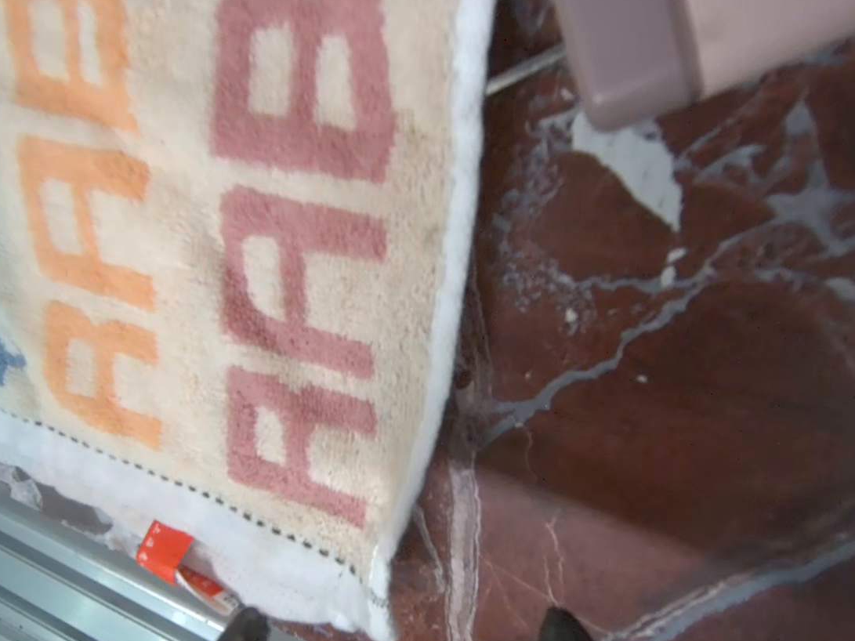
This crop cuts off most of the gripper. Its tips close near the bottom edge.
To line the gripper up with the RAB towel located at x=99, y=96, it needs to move 3 in to the left.
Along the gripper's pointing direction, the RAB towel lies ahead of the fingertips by 3 in.
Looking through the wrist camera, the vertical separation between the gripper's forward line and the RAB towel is 3 in up.
